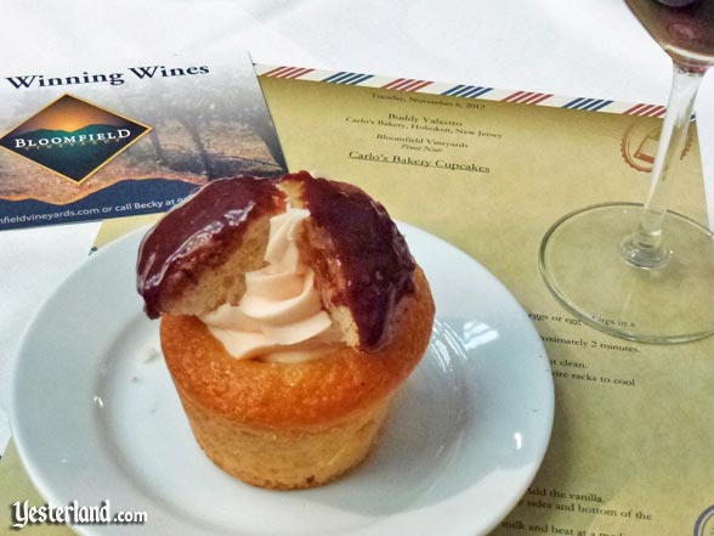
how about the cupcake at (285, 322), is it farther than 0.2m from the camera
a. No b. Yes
b

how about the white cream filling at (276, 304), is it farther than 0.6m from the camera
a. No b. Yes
a

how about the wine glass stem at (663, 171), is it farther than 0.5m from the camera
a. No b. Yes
a

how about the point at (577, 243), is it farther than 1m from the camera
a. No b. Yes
a

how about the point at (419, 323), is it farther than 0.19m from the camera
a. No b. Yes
b

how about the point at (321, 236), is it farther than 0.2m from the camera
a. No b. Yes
b

